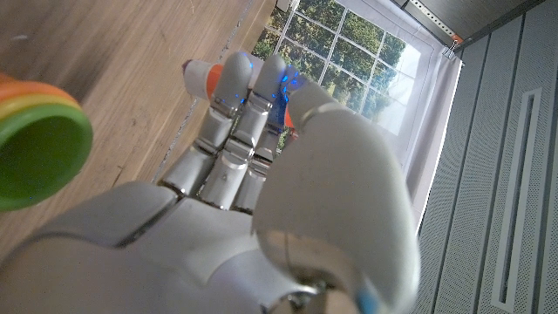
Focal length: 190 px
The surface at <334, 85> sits 30.3 inches from the camera.
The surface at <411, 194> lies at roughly 31.2 inches from the camera.
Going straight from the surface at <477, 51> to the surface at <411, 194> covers 62.4 inches.
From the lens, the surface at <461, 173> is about 51.3 inches away.
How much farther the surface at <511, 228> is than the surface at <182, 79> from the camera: 27.8 inches.
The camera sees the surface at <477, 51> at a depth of 61.0 inches.
